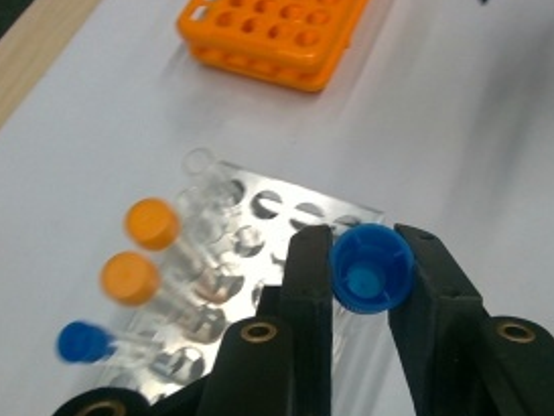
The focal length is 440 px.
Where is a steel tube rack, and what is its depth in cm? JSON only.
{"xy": [297, 208], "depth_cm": 24.2}
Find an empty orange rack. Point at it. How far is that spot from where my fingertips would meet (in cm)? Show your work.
Where the fingertips would meet: pixel (358, 262), depth ≈ 11.4 cm
Empty orange rack: pixel (272, 27), depth ≈ 33.2 cm
Forward = object depth - fingertip depth = 33.2 - 11.4 = 21.8 cm
Right of the fingertips ≈ -4.6 cm
Down from the fingertips ≈ -16.4 cm
Total distance = √(forward² + right² + down²) = √(21.8² + (-4.6)² + (-16.4)²) = 27.7 cm
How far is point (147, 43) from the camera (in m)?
0.398
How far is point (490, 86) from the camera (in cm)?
35.6
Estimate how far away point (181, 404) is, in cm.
6.6
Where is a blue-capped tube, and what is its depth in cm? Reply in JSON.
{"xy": [82, 343], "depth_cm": 16.9}
